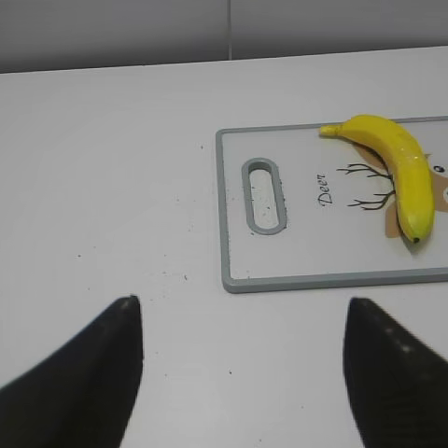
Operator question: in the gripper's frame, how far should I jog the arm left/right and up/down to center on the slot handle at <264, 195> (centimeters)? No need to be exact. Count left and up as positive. (-3, -9)
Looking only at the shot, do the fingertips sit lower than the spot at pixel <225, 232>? yes
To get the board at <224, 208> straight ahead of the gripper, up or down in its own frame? down
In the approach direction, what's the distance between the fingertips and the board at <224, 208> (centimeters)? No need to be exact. 35
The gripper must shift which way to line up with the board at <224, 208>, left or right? left
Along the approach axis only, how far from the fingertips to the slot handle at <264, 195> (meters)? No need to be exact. 0.37
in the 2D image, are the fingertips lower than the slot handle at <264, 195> yes
